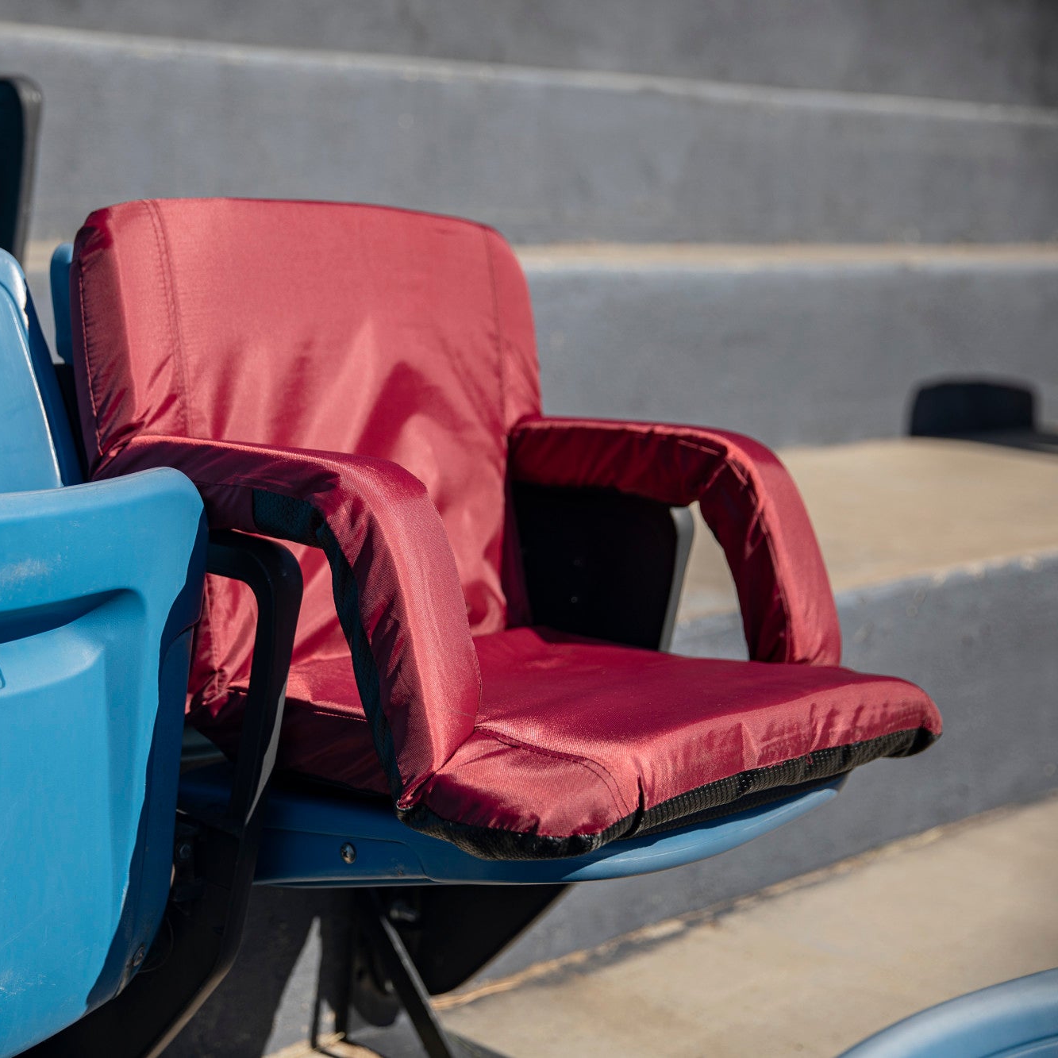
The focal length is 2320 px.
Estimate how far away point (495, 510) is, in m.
2.00
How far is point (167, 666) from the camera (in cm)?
150.4
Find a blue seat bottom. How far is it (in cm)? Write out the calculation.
Location: (432, 859)
Edge pixels: (180, 802), (823, 802)
Size in pixels = 823 - 180 = 643 px
Actual size ≈ 44.9 cm
Depth = focal length × actual size / size in pixels = 2320 × 44.9 / 643 = 162.0 cm
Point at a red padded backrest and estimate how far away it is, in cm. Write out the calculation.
Location: (315, 361)
Edge pixels: (77, 256), (505, 442)
Size in pixels = √((505 - 77)² + (442 - 256)²) = 467 px
Actual size ≈ 38.4 cm
Depth = focal length × actual size / size in pixels = 2320 × 38.4 / 467 = 190.8 cm
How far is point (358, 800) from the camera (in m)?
1.63
